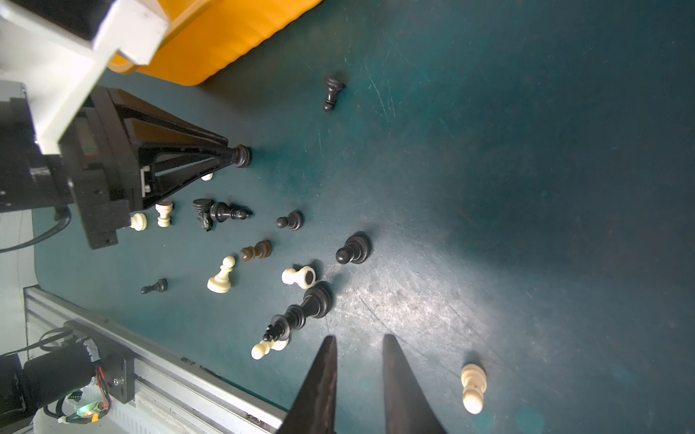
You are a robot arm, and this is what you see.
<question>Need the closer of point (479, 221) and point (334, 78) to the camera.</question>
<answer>Point (479, 221).</answer>
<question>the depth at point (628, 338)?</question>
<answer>About 136 millimetres.</answer>
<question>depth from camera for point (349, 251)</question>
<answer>About 176 millimetres.</answer>
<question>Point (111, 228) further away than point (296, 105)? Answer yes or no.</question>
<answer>No.</answer>
